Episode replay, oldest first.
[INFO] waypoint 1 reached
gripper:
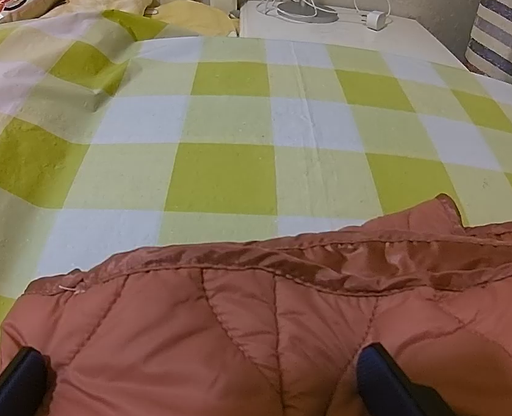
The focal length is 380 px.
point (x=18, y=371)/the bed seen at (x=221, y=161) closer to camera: Point (x=18, y=371).
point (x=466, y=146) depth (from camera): 0.247 m.
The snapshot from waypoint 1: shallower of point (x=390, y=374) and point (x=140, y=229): Point (x=390, y=374).
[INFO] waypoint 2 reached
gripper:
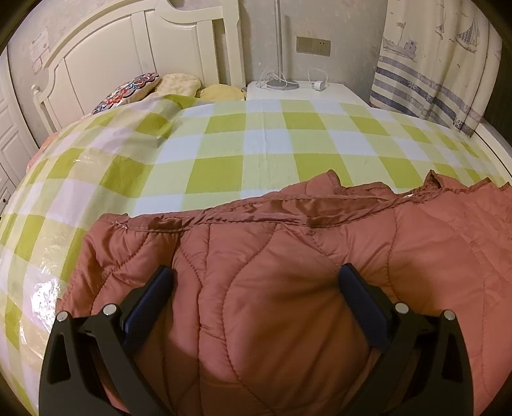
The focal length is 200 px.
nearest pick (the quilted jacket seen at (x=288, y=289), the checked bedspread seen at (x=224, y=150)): The quilted jacket.
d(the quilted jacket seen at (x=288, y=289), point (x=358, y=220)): 0.072 m.
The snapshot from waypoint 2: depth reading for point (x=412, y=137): 0.256 m.
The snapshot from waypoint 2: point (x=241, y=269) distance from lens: 0.108 m.
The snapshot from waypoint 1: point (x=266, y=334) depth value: 0.113 m.
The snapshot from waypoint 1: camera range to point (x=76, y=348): 0.103 m.
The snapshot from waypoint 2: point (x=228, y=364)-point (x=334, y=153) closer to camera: Point (x=228, y=364).
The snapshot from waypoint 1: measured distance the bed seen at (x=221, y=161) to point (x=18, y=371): 0.156 m.
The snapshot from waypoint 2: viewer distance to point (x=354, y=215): 0.133 m.
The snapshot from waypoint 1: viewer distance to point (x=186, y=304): 0.115 m.
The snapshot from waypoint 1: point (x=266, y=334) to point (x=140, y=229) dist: 0.093 m.
